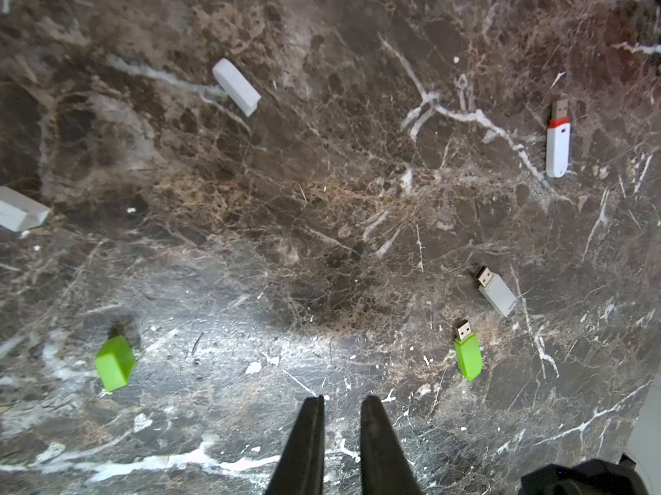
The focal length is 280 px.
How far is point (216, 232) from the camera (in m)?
0.149
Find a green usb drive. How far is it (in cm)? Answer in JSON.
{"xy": [467, 356], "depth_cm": 23.8}
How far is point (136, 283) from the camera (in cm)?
14.0
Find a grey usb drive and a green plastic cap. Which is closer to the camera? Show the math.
Grey usb drive: at (499, 293), depth ≈ 23.6 cm
Green plastic cap: at (114, 362), depth ≈ 12.8 cm
Depths: 12.8 < 23.6
Closer: green plastic cap
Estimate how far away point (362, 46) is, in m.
0.156
